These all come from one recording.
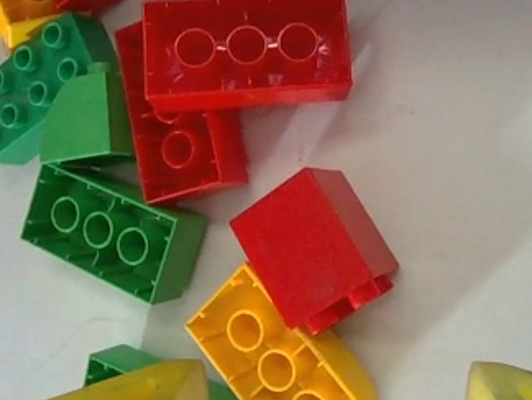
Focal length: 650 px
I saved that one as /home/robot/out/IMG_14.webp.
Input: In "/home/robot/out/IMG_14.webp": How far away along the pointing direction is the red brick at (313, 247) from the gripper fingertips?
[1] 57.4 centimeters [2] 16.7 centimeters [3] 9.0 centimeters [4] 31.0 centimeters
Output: 3
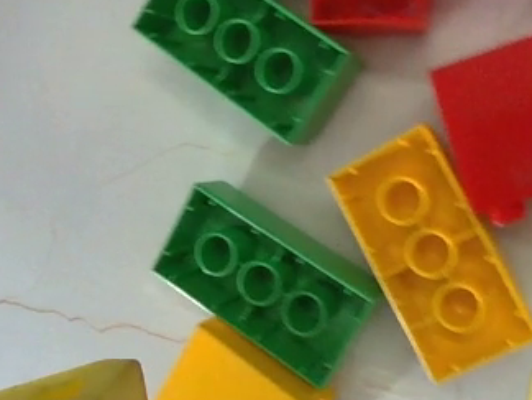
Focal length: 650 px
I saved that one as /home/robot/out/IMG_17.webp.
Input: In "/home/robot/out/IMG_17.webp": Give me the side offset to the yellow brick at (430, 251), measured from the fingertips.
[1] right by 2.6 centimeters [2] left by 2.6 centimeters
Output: 1
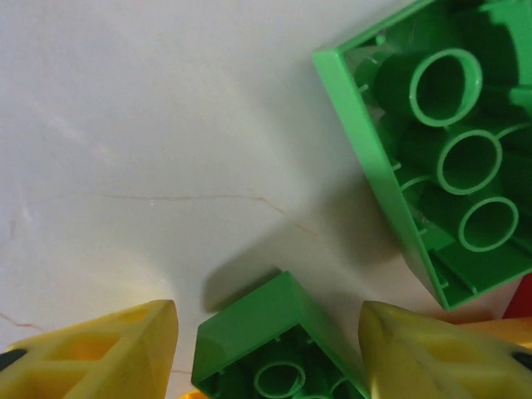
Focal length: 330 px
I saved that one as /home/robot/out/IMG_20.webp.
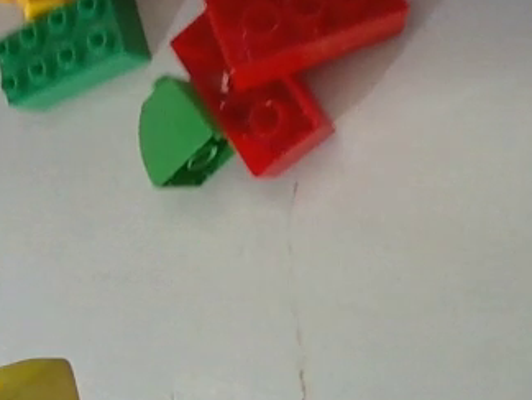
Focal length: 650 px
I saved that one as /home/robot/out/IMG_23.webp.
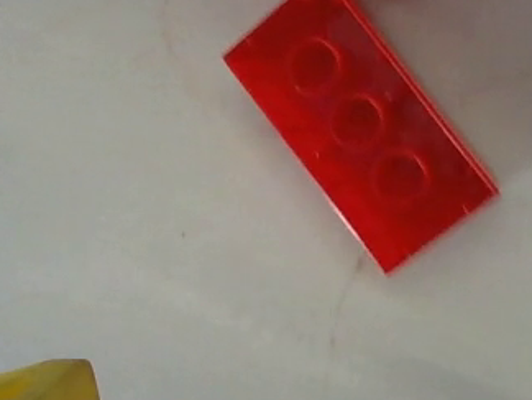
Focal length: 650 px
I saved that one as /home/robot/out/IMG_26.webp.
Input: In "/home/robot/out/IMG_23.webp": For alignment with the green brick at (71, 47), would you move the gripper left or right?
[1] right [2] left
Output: 2
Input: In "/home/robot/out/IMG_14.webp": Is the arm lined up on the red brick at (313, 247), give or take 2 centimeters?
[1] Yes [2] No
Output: 2
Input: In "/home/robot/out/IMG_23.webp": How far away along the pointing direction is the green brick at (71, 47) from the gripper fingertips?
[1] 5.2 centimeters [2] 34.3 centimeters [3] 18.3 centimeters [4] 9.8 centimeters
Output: 3
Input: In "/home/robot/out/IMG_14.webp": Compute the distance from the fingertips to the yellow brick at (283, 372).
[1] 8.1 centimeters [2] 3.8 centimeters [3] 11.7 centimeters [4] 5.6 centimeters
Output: 3
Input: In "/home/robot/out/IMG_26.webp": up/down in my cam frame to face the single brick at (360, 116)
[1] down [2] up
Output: 2
